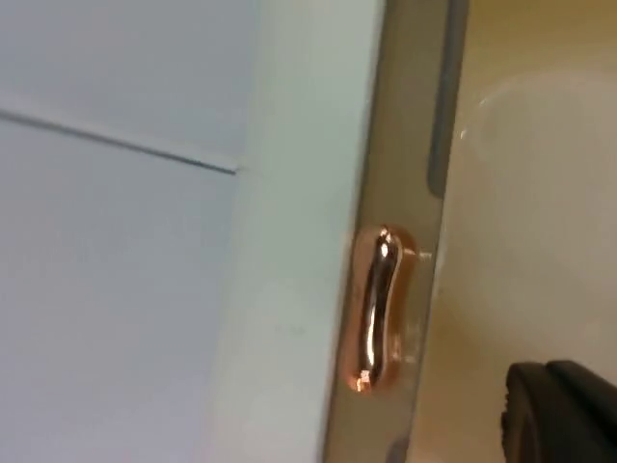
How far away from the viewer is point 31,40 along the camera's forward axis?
1.035ft

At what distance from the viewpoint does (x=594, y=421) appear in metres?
0.095

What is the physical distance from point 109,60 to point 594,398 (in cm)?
32.3

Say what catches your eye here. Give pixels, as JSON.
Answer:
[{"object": "copper-coloured knob", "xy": [378, 310]}]

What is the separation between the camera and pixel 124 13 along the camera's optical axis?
33.9cm

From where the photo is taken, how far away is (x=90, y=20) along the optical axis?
329 mm

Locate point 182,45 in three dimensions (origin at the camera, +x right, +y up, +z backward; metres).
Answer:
(-0.080, 0.122, -0.370)

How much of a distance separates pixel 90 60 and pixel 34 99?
38mm

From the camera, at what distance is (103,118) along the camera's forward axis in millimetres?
359

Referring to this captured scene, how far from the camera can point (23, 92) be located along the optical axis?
323 millimetres

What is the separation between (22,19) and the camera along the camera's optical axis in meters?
0.310

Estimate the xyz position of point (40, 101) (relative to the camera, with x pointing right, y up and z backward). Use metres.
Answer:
(-0.150, 0.078, -0.331)

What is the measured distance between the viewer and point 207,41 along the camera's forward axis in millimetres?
379

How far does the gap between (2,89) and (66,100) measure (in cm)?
3.3
